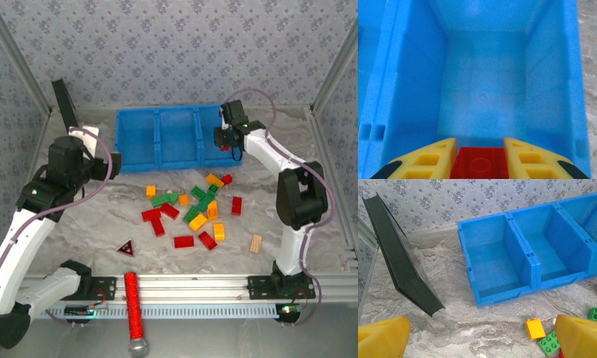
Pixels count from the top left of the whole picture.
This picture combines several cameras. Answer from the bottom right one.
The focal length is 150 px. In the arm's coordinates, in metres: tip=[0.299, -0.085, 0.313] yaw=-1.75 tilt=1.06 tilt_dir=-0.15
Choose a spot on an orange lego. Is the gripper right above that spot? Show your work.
Orange lego: pixel (534, 328)
Going straight down, the gripper lands at: (488, 357)
Error right in the image ≈ 0.108 m
Error up in the image ≈ 0.055 m
Image right, in the arm's axes = (cos(yaw), sin(yaw)) = (cos(-1.75), sin(-1.75)) = (-0.178, -0.984)
Image up, in the arm's axes = (-sin(yaw), cos(yaw)) = (0.984, -0.178)
Move = error right · image right + error up · image up = 0.108 · (-0.178, -0.984) + 0.055 · (0.984, -0.178) = (0.035, -0.116) m
Target = tip + move = (0.299, -0.085) + (0.035, -0.116) = (0.334, -0.201) m
Length of the move = √(0.035² + (-0.116)²) = 0.121 m
Lined up (within 0.02 m)? 0.121 ≥ 0.02, so no
